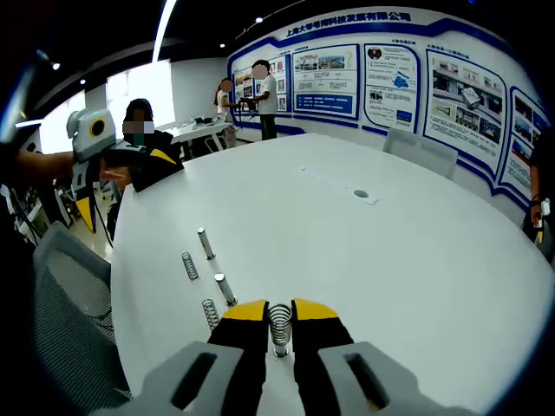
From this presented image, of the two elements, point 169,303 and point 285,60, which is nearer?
point 169,303

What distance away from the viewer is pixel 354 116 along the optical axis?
76.32 inches

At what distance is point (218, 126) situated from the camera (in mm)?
1991

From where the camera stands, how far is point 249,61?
2865 millimetres

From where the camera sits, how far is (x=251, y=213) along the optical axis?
38.7 cm

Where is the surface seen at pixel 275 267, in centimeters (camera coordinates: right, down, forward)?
(-0.8, 7.9, 26.7)

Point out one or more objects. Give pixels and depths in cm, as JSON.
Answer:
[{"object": "held spring", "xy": [279, 323], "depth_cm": 10.1}]

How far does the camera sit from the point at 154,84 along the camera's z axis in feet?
8.90

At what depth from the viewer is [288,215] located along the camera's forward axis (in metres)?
0.38

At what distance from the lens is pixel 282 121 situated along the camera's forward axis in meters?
3.00

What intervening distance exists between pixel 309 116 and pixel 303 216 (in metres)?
2.65

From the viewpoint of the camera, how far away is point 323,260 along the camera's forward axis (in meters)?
0.27

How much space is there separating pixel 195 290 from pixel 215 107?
5.01 meters

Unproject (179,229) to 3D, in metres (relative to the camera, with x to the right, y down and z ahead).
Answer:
(-0.217, 0.031, 0.347)

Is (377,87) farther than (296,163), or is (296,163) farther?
(377,87)

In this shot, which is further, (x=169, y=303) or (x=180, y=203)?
(x=180, y=203)

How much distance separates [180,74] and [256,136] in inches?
105.39

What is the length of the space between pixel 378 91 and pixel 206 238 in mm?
2266
